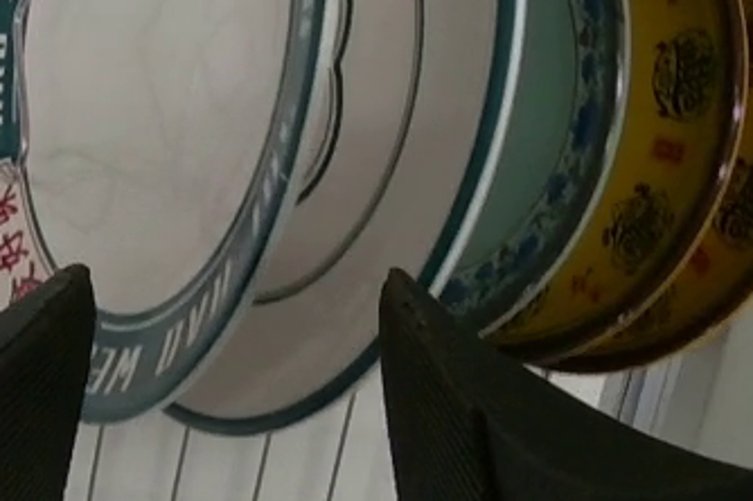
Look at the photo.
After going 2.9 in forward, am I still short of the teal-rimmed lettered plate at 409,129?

No.

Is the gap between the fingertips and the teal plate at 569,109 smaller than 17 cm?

Yes.

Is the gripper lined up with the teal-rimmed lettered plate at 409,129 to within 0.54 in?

No.

